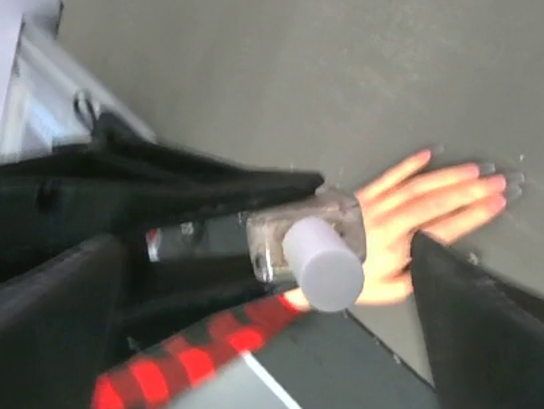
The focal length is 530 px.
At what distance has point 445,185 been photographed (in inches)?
14.78

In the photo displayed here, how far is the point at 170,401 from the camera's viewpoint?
582 millimetres

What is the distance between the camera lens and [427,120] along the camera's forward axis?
0.39 m

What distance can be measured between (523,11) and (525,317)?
12.23 inches

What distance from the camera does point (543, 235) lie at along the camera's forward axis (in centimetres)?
35.3

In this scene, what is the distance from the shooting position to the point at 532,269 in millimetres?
361

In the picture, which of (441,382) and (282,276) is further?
(282,276)

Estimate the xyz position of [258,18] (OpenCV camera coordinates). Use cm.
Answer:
(-1.2, -16.9, 46.4)

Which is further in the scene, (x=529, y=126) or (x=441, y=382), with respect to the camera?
(x=529, y=126)

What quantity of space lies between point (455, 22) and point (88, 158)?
11.32 inches

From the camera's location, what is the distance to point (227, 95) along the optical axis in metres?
0.50

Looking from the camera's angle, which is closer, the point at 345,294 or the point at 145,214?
the point at 345,294

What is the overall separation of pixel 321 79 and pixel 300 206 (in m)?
0.30

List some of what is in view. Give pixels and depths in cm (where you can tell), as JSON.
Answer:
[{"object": "pale lilac cap", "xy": [324, 263], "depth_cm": 12.3}, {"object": "small clear polish bottle", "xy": [302, 233]}, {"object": "nails", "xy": [515, 178], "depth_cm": 35.6}]

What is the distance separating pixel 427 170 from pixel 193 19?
0.28m

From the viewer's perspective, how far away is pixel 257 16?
465 millimetres

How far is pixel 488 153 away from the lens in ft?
1.20

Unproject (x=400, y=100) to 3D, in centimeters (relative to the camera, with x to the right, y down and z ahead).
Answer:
(9.9, -8.0, 39.7)
